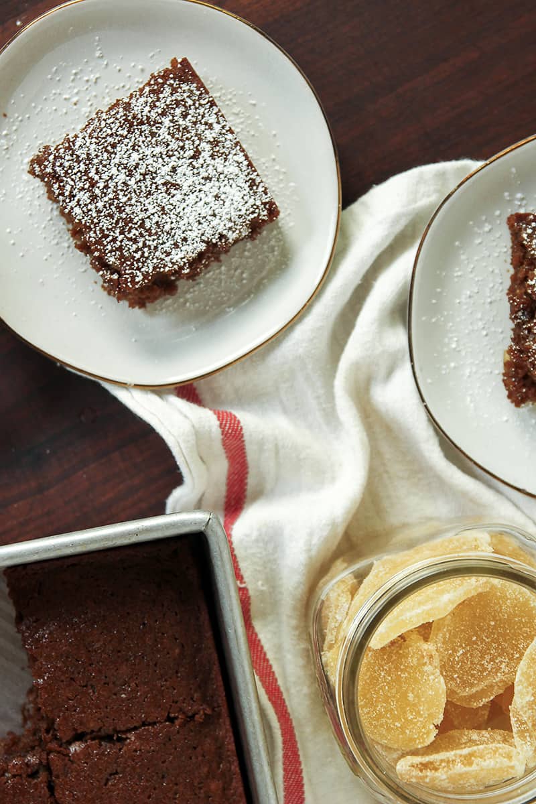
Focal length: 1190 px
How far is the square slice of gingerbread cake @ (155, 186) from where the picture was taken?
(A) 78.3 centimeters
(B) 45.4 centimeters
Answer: B
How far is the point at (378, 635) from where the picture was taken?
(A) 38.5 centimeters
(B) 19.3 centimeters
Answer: A
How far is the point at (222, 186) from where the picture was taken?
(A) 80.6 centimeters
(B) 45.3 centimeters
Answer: B
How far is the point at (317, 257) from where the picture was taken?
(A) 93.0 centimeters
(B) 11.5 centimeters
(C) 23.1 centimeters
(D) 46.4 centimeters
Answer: D
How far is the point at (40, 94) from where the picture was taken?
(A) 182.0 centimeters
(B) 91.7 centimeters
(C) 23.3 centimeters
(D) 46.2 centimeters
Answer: D
